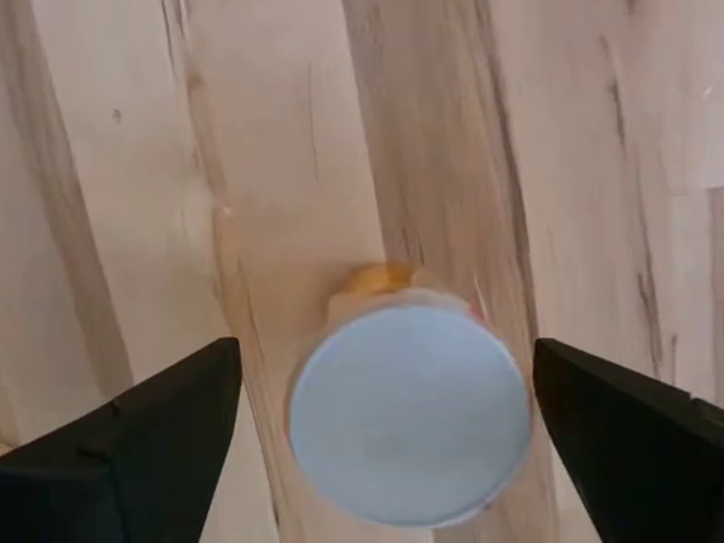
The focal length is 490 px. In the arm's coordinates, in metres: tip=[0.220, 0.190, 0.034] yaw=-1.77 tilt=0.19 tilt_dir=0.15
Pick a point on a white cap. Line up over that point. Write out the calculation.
White cap: pixel (411, 412)
Going straight down, the gripper lands at: (396, 356)
Gap right in the image ≈ 0.002 m
Gap up in the image ≈ -0.004 m
Image right, in the arm's axes = (cos(yaw), sin(yaw)) = (cos(-1.77), sin(-1.77)) = (-0.198, -0.980)
Image up, in the arm's axes = (-sin(yaw), cos(yaw)) = (0.980, -0.198)
Move = gap right × image right + gap up × image up = 0.002 × (-0.198, -0.980) + (-0.004) × (0.980, -0.198) = (-0.004, -0.001) m
New position = tip + move = (0.220, 0.190) + (-0.004, -0.001) = (0.216, 0.189) m
Distance to move = √((-0.004)² + (-0.001)²) = 0.004 m
Already lined up (within 0.02 m)? 0.004 < 0.02, so yes
